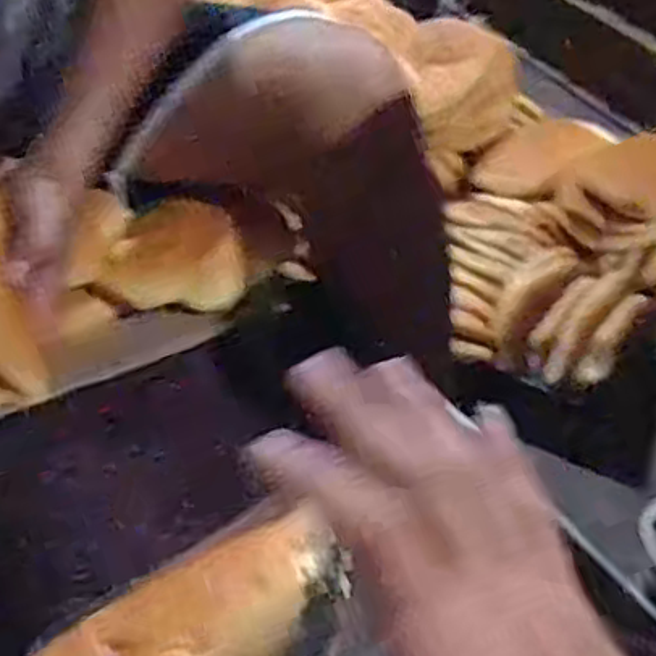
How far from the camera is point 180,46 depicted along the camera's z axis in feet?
2.329

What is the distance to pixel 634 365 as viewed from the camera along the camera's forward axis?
1.194m

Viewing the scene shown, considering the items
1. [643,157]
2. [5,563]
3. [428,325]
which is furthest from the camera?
[643,157]

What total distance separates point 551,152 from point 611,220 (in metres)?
0.120

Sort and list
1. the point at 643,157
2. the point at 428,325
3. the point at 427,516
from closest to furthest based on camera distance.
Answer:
the point at 427,516, the point at 428,325, the point at 643,157

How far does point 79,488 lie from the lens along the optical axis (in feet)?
2.419

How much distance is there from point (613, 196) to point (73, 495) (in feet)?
2.330

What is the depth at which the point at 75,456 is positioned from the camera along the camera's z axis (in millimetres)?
739

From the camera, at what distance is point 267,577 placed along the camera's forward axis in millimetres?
356

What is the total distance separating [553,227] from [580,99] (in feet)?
1.842

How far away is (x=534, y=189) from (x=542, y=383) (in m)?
0.256

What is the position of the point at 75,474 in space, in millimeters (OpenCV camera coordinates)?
(-201, 116, 739)

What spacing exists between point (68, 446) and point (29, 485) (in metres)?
0.042

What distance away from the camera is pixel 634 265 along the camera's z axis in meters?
1.100

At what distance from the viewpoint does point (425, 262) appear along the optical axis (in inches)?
30.76

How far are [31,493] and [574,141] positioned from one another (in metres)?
0.775

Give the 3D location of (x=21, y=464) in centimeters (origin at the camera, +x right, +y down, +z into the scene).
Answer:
(-23.7, 10.6, 72.0)

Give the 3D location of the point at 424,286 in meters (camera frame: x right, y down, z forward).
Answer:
(0.080, -0.034, 0.788)

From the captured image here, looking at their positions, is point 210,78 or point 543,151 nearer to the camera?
point 210,78

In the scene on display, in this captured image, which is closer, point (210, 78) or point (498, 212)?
point (210, 78)

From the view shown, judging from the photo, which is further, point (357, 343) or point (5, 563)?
point (357, 343)

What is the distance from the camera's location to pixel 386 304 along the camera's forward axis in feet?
2.587

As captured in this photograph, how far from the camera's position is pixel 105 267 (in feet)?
2.409
